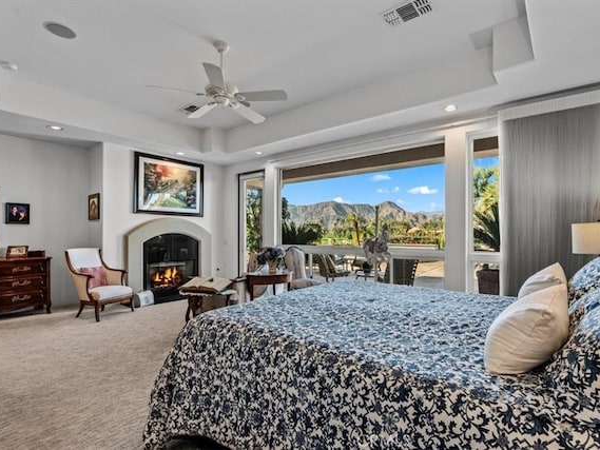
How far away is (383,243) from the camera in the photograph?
159 inches

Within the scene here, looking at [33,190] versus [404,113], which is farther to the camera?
[33,190]

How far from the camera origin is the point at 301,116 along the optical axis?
458 centimetres

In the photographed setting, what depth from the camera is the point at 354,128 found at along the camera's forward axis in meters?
4.23

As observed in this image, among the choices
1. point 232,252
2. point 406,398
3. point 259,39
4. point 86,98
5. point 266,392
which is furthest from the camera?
point 232,252

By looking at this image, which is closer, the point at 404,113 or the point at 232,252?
the point at 404,113

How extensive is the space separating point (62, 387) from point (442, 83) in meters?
4.28

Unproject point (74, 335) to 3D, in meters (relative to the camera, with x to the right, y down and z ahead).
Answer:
(-2.49, 1.22, 3.71)

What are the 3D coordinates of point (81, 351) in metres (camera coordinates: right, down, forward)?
(-2.09, 1.22, 3.23)

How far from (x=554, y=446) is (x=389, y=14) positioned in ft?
9.26

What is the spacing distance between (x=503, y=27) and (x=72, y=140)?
571 cm

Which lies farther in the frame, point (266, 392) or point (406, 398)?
point (266, 392)

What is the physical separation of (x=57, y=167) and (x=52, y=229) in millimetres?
984

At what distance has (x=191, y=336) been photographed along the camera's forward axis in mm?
1860

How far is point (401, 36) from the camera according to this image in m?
2.82

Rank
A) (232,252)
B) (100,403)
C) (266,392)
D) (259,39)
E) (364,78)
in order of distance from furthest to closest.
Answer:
(232,252)
(364,78)
(259,39)
(100,403)
(266,392)

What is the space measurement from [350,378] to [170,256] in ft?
17.4

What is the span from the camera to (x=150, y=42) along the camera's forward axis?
9.89ft

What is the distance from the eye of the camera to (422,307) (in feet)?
6.96

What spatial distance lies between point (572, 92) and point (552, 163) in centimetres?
67

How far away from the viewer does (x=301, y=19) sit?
8.66ft

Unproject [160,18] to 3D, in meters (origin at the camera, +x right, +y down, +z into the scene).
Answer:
(-1.12, -1.67, 2.67)

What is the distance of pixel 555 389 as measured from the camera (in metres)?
0.98
